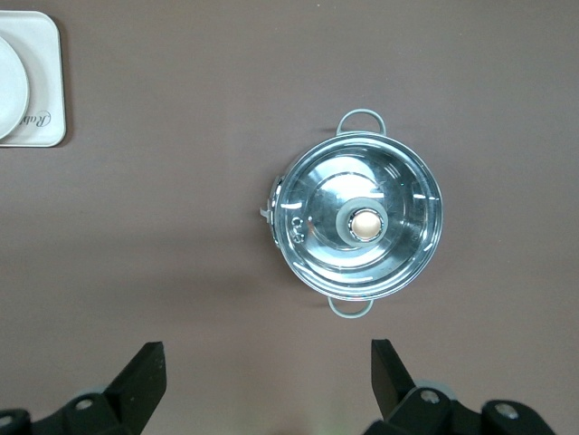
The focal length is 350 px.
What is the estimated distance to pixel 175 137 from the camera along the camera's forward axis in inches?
24.15

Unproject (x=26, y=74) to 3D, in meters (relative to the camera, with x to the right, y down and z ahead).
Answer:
(-0.455, -0.247, 0.595)

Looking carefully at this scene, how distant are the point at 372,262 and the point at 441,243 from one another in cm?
16.0

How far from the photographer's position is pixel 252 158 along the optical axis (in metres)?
0.618

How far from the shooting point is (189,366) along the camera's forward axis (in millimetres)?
666

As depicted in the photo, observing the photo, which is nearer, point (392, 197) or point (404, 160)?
point (404, 160)

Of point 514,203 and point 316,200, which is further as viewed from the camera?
point 514,203

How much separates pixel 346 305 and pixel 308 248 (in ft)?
0.494

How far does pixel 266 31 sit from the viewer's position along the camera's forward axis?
1.941 ft

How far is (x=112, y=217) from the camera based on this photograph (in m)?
0.630

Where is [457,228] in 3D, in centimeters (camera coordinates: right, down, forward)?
(30.1, 1.8, 63.5)

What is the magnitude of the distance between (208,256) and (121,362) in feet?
0.887

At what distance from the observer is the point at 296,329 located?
658mm

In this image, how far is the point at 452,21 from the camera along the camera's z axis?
23.22 inches

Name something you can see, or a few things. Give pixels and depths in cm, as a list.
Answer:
- tray [44, 90]: 59.8 cm

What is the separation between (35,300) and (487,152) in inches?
34.23

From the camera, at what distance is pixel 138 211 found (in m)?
0.629

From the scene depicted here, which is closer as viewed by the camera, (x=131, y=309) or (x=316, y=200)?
(x=316, y=200)
